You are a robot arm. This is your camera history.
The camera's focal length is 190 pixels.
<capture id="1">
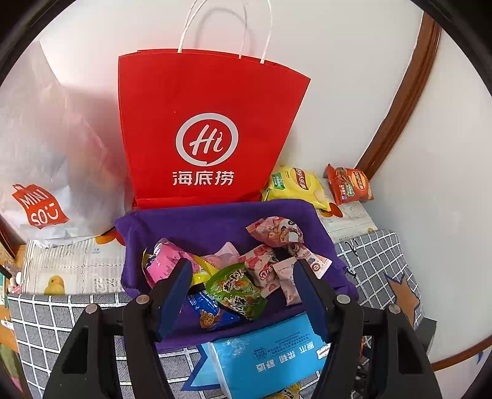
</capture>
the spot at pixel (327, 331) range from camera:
2.4 inches
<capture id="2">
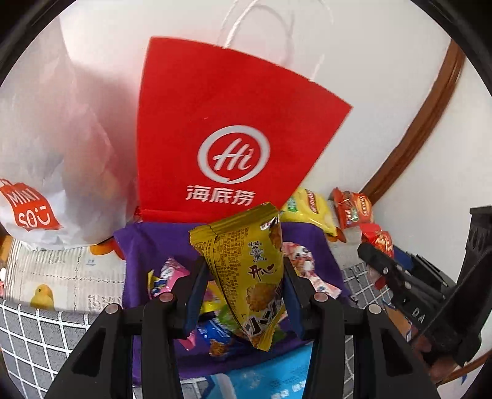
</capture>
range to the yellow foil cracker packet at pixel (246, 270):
3.8 inches
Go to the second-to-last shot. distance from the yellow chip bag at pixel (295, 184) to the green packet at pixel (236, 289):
10.9 inches
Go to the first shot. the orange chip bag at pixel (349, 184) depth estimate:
19.2 inches
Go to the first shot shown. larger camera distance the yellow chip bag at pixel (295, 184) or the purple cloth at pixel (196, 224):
the yellow chip bag
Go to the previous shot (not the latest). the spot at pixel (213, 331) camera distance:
8.3 inches
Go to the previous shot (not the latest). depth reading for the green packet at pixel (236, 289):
8.6 inches
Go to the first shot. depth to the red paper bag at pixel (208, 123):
8.4 inches
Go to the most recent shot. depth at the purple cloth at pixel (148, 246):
9.3 inches
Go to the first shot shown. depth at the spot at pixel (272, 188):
14.9 inches
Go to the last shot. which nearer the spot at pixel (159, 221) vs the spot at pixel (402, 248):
the spot at pixel (159, 221)
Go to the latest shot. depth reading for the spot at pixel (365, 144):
16.3 inches
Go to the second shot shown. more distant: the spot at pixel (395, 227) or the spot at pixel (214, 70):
the spot at pixel (395, 227)
